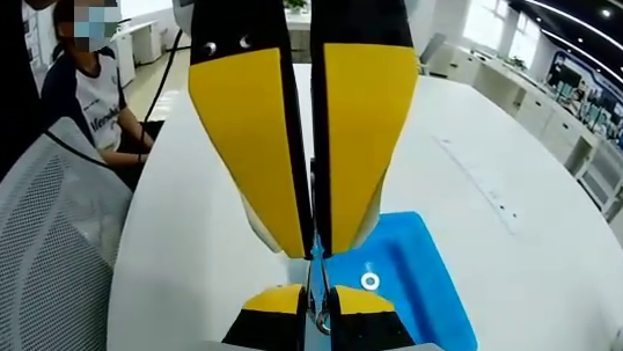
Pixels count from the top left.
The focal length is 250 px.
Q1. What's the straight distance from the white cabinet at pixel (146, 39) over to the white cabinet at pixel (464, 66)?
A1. 186.7 in

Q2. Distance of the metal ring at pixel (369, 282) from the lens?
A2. 9.5 in

